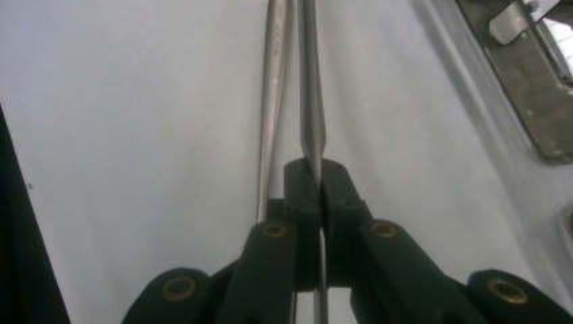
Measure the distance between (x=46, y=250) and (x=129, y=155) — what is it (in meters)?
0.058

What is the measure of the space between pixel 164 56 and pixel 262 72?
52 mm

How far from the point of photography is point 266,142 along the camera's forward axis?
0.147 metres

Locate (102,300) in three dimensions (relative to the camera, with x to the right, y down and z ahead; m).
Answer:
(-0.086, 0.065, 0.136)

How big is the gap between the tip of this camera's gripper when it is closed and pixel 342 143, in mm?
47

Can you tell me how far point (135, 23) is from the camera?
154mm

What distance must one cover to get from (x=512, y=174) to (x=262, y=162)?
0.432 ft

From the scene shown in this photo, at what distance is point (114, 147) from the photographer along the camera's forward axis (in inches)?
5.71

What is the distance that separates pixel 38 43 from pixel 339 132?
16.2cm

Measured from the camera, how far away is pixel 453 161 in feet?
0.503

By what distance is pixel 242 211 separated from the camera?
14.4 cm

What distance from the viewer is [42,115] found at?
14.5 cm

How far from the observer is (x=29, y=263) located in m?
0.137

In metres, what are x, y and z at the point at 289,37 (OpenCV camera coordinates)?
(0.002, -0.067, 0.157)

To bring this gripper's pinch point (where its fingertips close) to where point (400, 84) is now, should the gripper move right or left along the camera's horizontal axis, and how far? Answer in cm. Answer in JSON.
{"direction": "right", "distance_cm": 5.3}

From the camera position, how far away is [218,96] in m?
0.151

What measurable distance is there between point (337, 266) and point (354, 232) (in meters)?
0.010

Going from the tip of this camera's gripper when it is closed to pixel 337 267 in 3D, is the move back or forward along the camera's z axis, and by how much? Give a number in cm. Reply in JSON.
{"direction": "back", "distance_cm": 3.5}

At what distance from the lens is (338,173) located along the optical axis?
94mm

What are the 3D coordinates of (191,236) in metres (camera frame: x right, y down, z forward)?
(-0.046, 0.036, 0.142)

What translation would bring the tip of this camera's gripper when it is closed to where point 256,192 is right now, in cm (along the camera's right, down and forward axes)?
(-2.4, 0.8, 3.4)

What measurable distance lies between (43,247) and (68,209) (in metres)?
0.020
